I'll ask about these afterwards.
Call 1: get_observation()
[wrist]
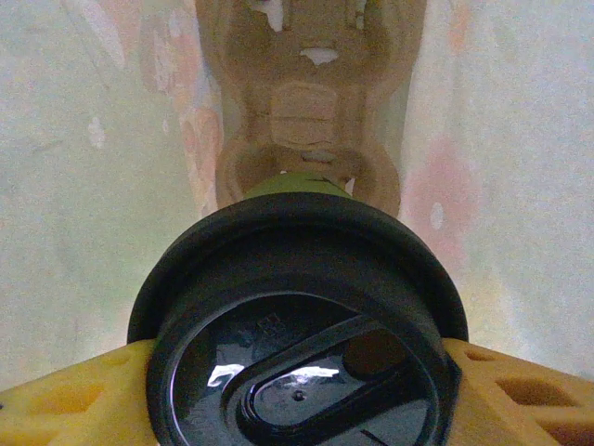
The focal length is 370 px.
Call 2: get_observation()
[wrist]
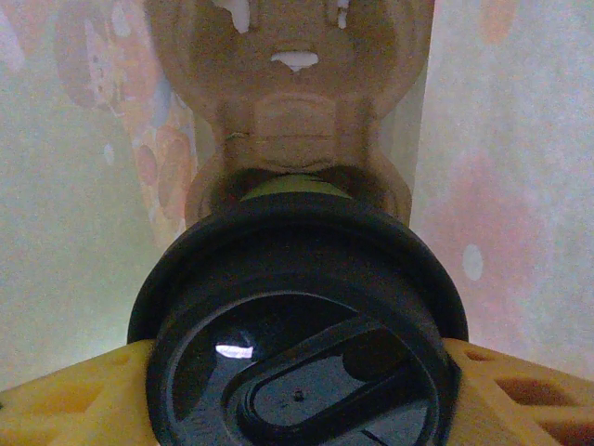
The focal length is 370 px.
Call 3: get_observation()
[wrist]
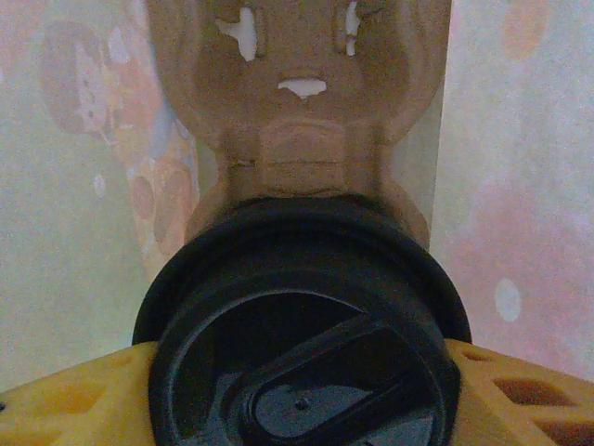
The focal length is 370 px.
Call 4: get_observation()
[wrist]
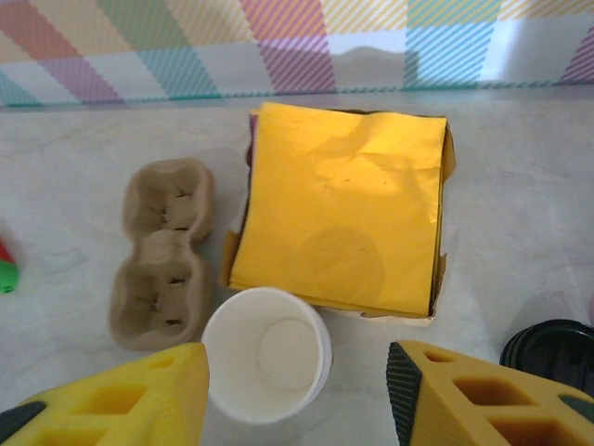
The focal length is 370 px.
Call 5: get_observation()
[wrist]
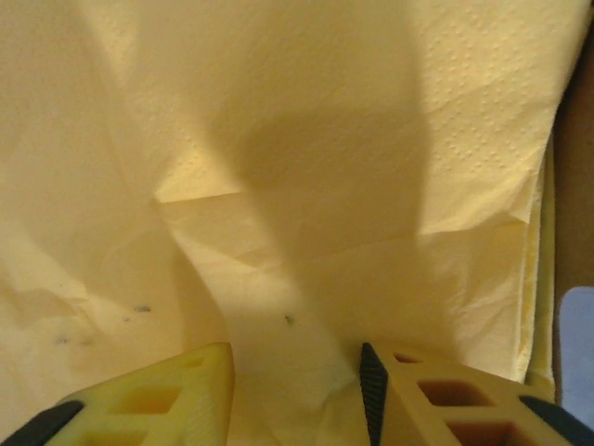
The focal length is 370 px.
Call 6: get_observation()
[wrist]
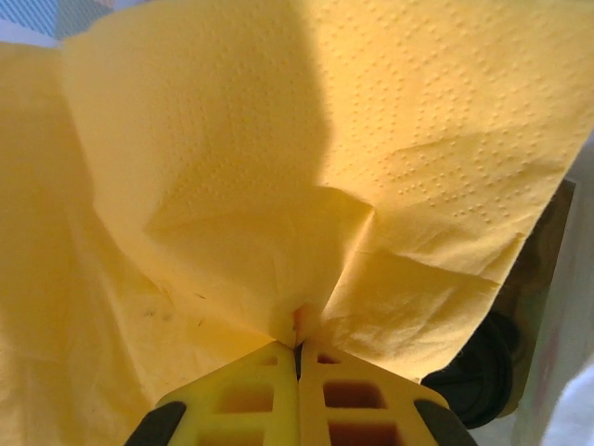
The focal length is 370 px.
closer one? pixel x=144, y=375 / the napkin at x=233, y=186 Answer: napkin at x=233, y=186
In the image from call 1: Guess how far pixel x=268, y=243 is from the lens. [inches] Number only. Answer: 3.1
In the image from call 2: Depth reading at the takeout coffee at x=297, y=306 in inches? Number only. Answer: 2.9
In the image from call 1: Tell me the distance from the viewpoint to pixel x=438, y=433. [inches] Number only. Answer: 3.2
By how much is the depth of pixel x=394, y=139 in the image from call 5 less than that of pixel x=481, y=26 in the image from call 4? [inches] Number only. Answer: 12.0
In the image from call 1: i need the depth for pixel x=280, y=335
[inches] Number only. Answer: 3.0
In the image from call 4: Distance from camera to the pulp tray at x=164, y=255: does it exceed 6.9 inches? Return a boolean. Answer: true
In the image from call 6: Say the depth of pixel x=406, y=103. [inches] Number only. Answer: 2.8
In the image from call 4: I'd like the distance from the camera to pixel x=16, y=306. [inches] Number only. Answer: 19.1
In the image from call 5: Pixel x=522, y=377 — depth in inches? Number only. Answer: 3.1
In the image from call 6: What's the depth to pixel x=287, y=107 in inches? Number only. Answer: 3.0
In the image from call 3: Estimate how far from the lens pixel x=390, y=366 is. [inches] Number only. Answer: 3.1
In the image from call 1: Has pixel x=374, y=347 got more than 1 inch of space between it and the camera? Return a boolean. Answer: true
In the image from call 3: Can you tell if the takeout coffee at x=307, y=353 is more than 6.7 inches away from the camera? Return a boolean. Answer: false
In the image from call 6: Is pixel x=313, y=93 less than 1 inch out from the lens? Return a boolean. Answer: false
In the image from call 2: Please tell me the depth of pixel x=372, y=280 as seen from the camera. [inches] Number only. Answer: 2.8
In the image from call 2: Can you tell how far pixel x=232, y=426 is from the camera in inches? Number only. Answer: 3.2
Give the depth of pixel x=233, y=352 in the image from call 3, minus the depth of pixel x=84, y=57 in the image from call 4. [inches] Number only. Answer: -16.9
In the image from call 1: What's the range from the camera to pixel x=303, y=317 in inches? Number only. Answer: 3.0
